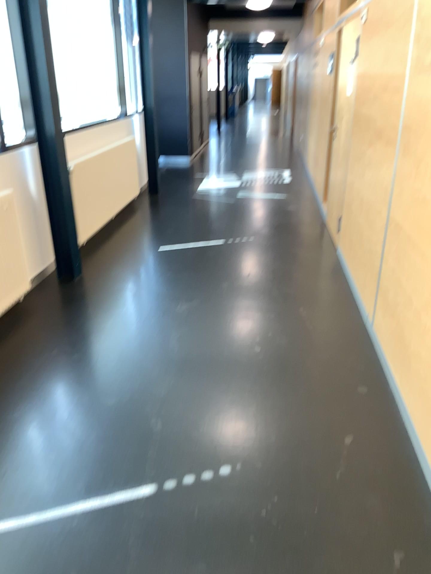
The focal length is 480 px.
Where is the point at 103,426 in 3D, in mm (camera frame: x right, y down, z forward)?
(-538, 704, 2316)

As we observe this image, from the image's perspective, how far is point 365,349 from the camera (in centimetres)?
295

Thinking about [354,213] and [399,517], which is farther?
[354,213]

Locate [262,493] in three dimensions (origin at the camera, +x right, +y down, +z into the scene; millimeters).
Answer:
(194, 859, 1932)

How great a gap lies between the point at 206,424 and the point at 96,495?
62 centimetres

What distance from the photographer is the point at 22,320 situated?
3.35m

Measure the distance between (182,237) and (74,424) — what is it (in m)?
2.92

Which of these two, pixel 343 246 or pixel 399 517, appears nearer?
pixel 399 517

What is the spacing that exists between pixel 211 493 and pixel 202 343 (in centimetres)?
120

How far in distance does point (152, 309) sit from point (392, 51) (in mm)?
2246

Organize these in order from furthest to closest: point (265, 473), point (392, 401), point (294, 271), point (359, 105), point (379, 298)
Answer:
point (294, 271) → point (359, 105) → point (379, 298) → point (392, 401) → point (265, 473)

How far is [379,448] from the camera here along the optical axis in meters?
2.17

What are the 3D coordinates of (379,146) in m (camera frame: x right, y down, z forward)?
(1.02, -0.83, 2.95)

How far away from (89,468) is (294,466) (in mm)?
880

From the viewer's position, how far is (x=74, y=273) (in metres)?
4.04

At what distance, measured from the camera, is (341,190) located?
14.3 ft

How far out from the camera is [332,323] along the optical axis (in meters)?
3.30

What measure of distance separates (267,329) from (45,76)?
2440 millimetres

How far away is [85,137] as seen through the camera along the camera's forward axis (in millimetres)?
4816

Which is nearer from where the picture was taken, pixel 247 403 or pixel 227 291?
pixel 247 403

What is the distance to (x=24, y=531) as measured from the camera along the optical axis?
178 centimetres

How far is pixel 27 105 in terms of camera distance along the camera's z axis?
138 inches

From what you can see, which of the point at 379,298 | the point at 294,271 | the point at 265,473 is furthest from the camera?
the point at 294,271
